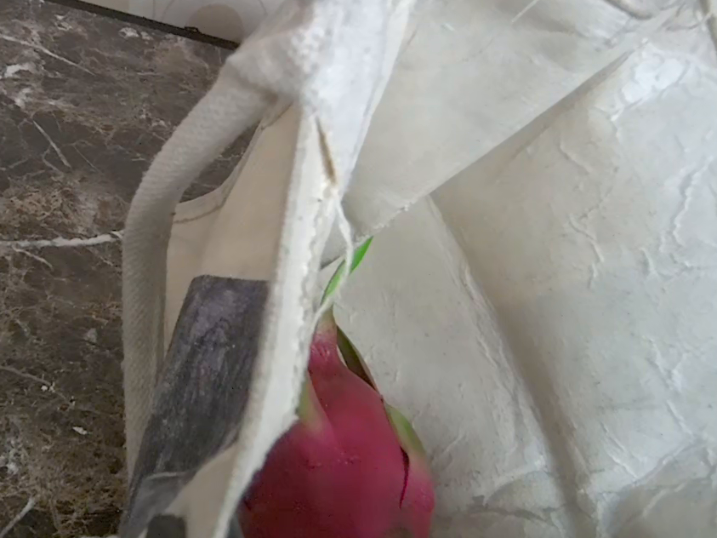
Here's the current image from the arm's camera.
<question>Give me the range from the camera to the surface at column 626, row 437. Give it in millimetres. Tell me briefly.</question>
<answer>288 mm, roughly.</answer>
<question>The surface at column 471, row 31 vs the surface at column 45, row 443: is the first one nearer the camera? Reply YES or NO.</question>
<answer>YES</answer>
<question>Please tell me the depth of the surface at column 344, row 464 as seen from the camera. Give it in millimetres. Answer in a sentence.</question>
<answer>The camera is 255 mm from the surface at column 344, row 464.</answer>
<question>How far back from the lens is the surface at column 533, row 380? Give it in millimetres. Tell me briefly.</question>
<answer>Depth: 307 mm.</answer>
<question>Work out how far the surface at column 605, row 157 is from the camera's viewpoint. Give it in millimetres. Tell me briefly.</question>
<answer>Somewhere near 266 mm.</answer>
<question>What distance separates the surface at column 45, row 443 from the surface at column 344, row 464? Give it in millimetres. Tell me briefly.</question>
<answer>Around 145 mm.</answer>
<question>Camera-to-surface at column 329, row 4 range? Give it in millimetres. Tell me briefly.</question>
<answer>That's 103 mm.</answer>
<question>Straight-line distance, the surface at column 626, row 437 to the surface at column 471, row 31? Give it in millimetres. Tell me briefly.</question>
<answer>It comes to 178 mm.</answer>
